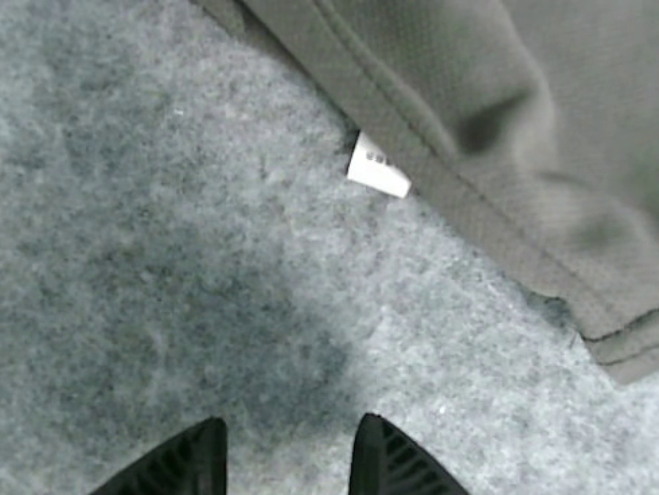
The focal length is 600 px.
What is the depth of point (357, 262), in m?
0.14
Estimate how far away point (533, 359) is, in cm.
13.8
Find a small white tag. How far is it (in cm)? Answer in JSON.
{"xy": [378, 164], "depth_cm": 13.6}
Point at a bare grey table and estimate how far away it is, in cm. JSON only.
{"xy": [63, 269], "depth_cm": 13.0}
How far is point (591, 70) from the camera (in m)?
0.14
